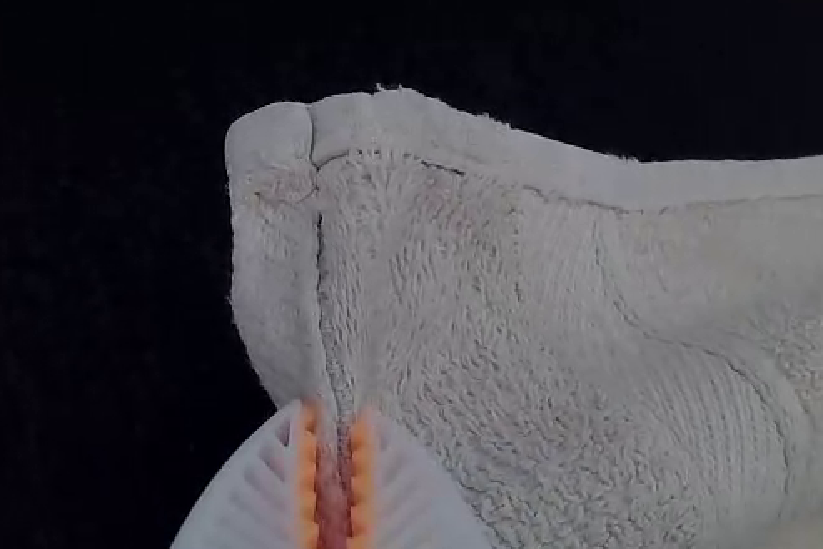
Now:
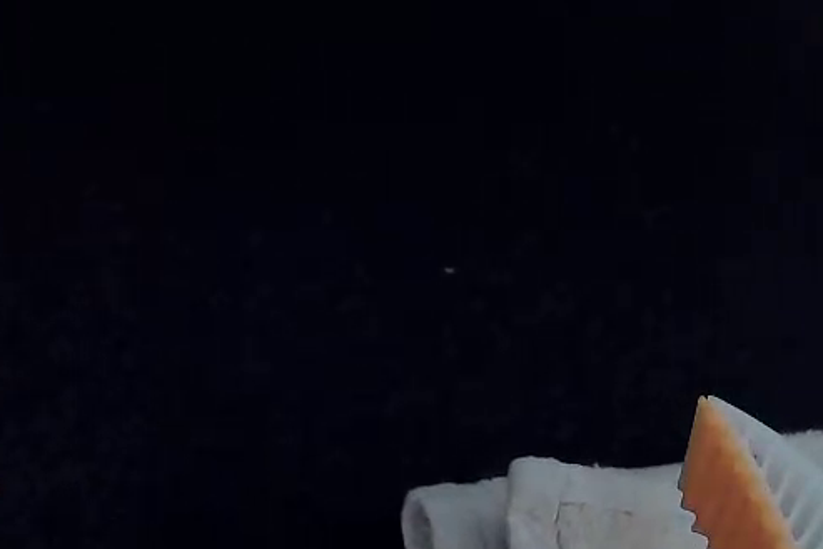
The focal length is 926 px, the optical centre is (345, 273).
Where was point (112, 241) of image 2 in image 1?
out of view
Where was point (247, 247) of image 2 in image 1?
[1, 377]
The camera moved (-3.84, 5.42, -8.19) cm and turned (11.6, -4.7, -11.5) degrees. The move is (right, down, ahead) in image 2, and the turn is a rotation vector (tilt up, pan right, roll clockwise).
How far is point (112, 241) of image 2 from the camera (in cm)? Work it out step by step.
Same point in image 1: out of view, so can't triangulate
Depth by eye ≈ 26.1 cm
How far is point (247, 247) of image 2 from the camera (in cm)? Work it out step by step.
Same point in image 1: (1, 377)
Lens distortion: too large to triangulate
Depth by eye ≈ 26.9 cm
